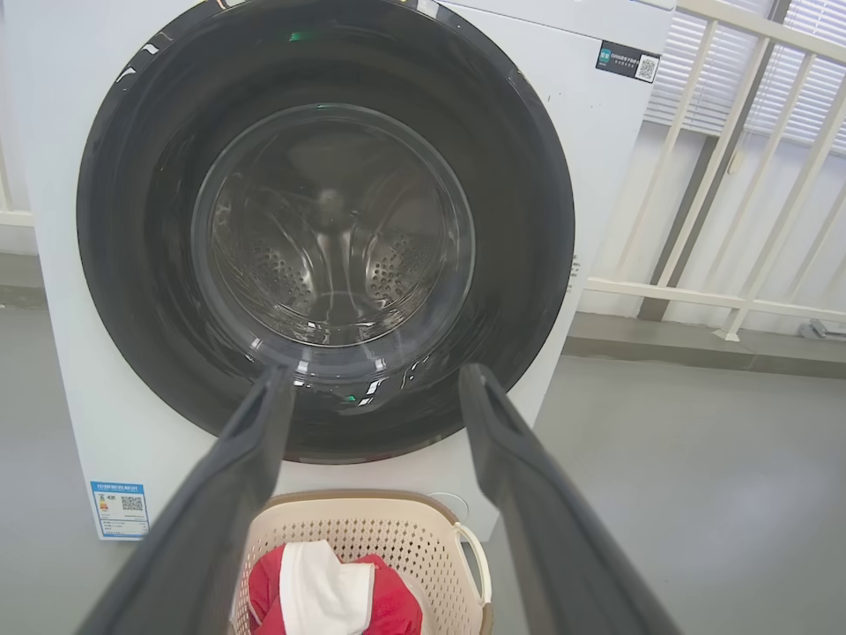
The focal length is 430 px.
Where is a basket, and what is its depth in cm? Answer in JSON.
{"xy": [397, 526], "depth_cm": 64.4}
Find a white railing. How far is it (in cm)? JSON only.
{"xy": [765, 32], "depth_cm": 127.6}
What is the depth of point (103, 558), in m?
0.627
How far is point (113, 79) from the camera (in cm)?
38.3
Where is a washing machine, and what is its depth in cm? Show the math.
Location: (326, 168)
Endpoints: (43, 269), (585, 269)
Span in pixels = 585 - 43 = 542 px
Real span ≈ 61.1 cm
Depth = focal length * real span / span in pixels = 430 * 61.1 / 542 = 48.5 cm
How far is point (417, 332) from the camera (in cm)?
55.6
